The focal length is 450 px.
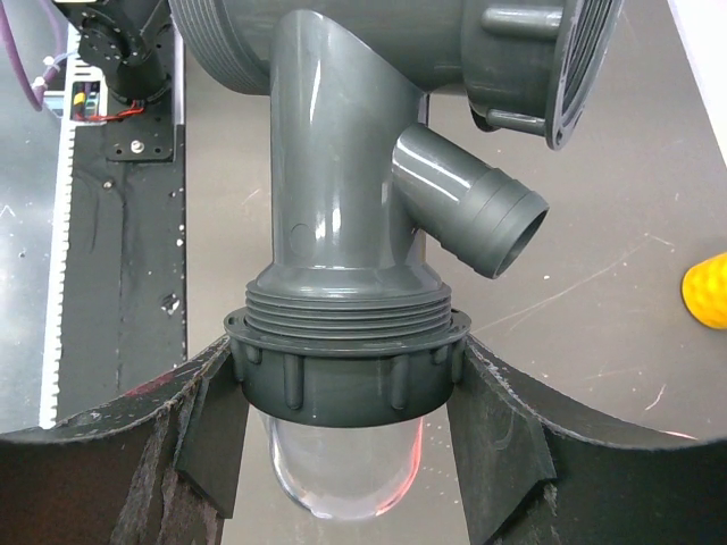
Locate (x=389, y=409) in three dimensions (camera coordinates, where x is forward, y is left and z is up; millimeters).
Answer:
(105, -6, -31)

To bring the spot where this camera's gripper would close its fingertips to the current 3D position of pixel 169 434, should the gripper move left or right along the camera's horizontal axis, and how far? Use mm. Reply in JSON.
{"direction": "left", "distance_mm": 30}

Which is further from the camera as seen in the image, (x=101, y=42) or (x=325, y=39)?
(x=101, y=42)

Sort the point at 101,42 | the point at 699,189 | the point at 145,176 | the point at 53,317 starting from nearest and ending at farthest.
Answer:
the point at 101,42
the point at 53,317
the point at 145,176
the point at 699,189

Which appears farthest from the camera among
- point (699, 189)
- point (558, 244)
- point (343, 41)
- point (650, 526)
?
point (699, 189)

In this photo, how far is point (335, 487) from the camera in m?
0.12

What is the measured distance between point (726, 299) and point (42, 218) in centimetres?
73.5

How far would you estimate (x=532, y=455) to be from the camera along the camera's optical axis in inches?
2.96

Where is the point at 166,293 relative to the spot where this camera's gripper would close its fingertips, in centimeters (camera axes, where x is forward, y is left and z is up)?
(30.5, 19.8, 0.2)

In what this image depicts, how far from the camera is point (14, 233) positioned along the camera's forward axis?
17.66 inches

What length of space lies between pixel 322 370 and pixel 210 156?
1.521 feet

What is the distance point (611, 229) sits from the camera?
55.0 centimetres

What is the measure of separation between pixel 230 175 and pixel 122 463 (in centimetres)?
47.7

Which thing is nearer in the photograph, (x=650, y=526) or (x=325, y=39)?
(x=650, y=526)

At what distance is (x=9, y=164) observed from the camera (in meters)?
0.47

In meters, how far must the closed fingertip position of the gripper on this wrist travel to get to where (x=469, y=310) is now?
0.37

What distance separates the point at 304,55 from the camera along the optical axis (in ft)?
0.35

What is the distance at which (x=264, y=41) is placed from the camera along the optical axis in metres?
0.12

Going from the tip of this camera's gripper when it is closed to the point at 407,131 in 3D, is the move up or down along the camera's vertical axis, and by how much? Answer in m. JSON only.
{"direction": "up", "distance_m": 0.057}

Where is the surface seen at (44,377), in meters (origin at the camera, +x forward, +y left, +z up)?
(0.416, 0.301, -0.096)

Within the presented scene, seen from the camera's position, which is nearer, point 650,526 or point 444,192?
point 650,526

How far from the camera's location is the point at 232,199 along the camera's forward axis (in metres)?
0.49

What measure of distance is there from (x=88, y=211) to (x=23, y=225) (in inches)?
2.49

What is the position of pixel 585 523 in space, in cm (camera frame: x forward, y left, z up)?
(6.2, -3.1, -3.5)

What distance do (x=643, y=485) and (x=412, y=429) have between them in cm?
7.7

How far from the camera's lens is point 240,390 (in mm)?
123
